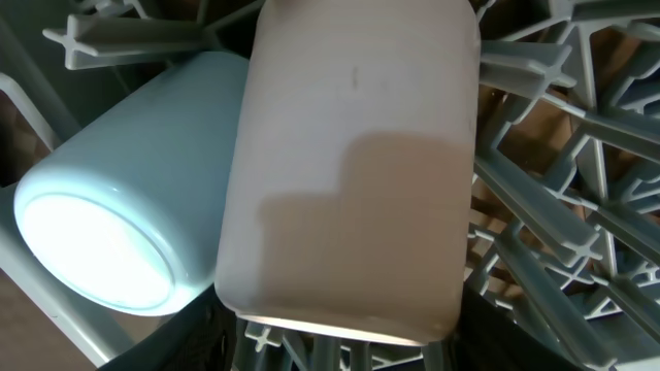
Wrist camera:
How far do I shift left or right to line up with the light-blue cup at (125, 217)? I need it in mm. Roughly 48 mm to the left for the light-blue cup at (125, 217).
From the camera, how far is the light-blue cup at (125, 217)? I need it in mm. Looks like 79 mm.
